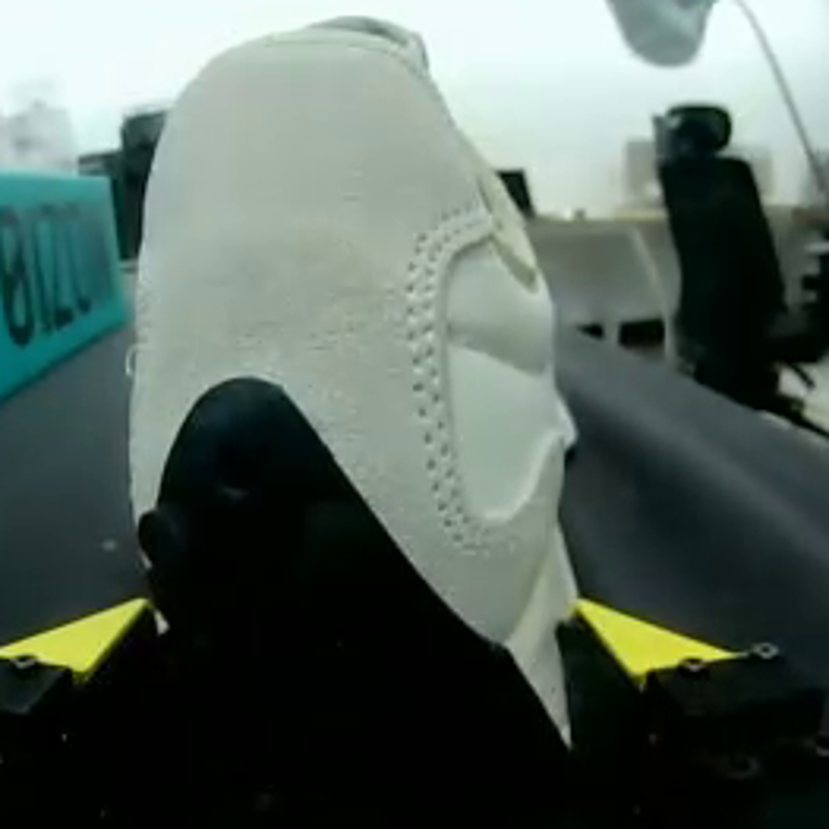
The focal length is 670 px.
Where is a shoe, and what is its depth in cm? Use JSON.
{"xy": [338, 253], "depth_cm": 6.5}
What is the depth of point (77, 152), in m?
2.807
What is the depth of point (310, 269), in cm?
6.6
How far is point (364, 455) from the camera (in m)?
0.065
